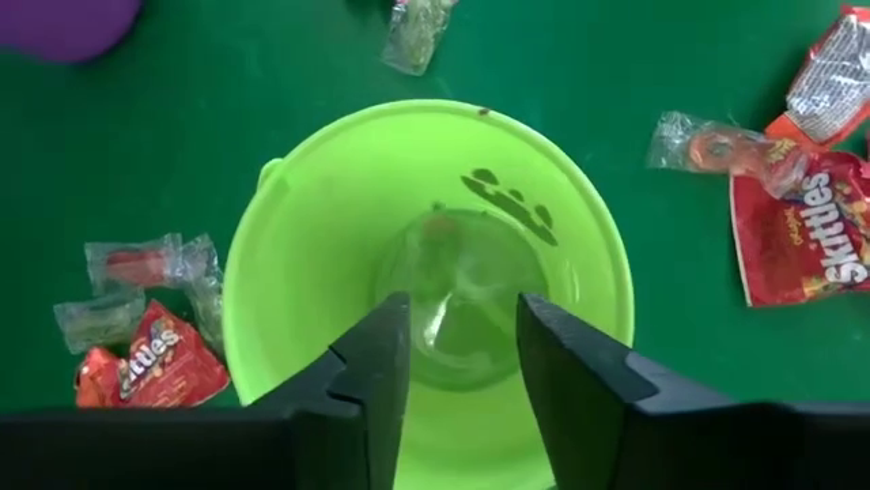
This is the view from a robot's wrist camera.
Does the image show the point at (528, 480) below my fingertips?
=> Yes
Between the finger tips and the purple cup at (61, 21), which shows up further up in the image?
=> The purple cup at (61, 21)
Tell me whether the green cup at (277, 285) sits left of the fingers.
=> Yes
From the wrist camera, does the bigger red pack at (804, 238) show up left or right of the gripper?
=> Right
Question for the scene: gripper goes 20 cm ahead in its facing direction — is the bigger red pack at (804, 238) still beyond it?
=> No
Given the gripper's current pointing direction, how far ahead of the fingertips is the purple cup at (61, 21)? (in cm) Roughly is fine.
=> Approx. 22 cm
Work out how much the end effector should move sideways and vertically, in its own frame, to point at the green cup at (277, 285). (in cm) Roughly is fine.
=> Left 8 cm / down 3 cm
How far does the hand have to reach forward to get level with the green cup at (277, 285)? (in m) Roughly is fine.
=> Approx. 0.08 m
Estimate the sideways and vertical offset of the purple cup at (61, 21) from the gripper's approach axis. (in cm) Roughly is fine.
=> Left 26 cm / up 9 cm
